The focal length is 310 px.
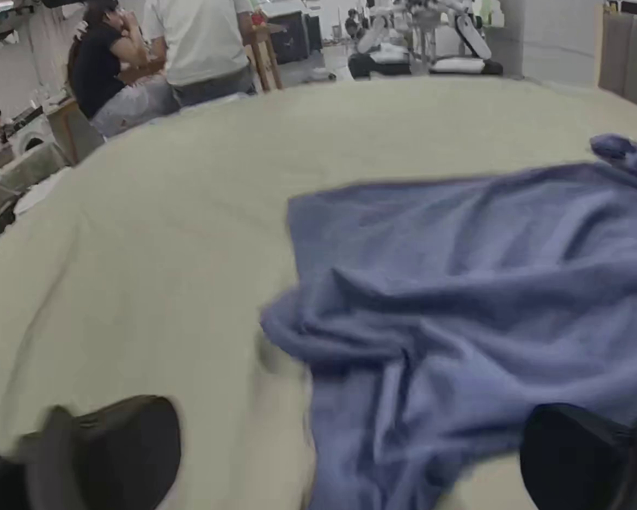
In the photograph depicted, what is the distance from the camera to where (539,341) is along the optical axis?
0.470ft

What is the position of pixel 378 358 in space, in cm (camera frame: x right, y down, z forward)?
(3.1, 5.6, 15.8)

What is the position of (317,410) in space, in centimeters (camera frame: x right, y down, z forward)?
(-0.2, 8.3, 15.3)

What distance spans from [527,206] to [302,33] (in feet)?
24.743

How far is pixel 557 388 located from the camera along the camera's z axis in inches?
4.34

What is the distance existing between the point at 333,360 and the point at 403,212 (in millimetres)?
161

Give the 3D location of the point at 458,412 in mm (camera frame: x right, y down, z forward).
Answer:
(65, 76, 125)

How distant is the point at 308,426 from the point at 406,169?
0.974ft

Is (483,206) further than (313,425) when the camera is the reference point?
Yes

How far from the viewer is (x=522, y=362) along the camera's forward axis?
13.1cm

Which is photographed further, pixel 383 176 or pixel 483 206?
pixel 383 176

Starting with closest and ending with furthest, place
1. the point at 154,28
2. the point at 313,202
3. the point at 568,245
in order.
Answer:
the point at 568,245 < the point at 313,202 < the point at 154,28

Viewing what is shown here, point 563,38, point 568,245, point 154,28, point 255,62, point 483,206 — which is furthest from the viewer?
point 563,38

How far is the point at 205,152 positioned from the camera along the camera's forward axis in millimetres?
522

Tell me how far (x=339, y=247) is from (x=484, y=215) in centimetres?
13.5

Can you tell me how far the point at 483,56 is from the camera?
2255 millimetres

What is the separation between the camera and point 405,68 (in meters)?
3.034

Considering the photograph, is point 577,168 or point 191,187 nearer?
point 577,168

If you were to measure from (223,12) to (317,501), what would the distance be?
1472mm

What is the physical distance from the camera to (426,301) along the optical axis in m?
0.166

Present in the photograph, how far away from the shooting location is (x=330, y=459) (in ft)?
0.424

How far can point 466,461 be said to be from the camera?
0.380ft

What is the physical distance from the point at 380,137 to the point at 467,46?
119.02 inches
